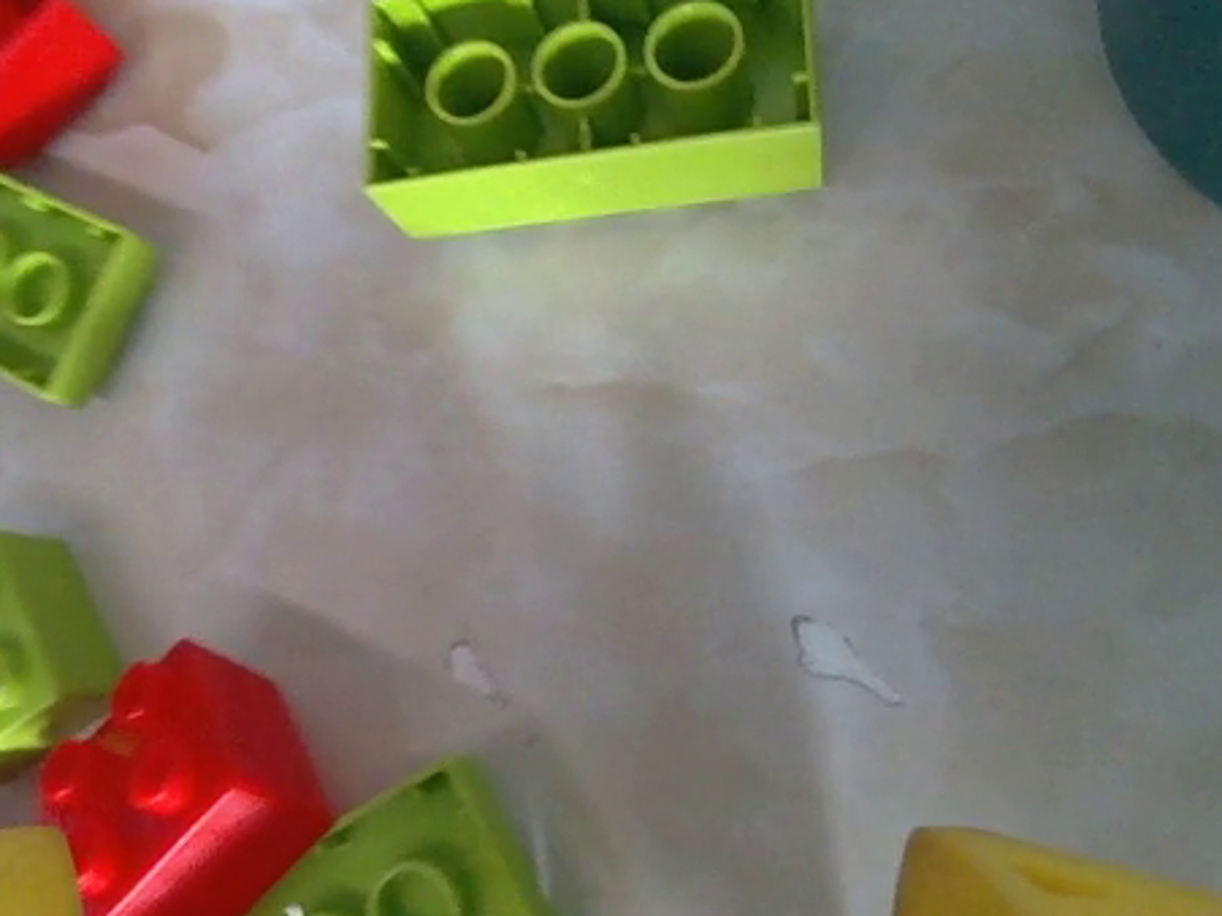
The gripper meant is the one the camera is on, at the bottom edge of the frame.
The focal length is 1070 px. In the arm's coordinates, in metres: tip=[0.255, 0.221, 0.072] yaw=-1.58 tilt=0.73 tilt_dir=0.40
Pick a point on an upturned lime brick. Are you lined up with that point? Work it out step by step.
Upturned lime brick: pixel (592, 77)
Where the gripper would land if lowered vertically: (630, 814)
Gap right in the picture ≈ 0.001 m
Gap up in the picture ≈ 0.104 m
Picture right, in the arm's axes = (cos(yaw), sin(yaw)) = (cos(-1.58), sin(-1.58)) = (-0.009, -1.000)
Picture up, in the arm's axes = (-sin(yaw), cos(yaw)) = (1.000, -0.009)
Move = gap right * picture right + gap up * picture up = 0.001 * (-0.009, -1.000) + 0.104 * (1.000, -0.009) = (0.104, -0.002) m
Goal = tip + move = (0.255, 0.221) + (0.104, -0.002) = (0.359, 0.219) m
Length of the move = sqrt(0.104^2 + (-0.002)^2) = 0.104 m
Lined up (within 0.02 m)? 0.104 >= 0.02, so no
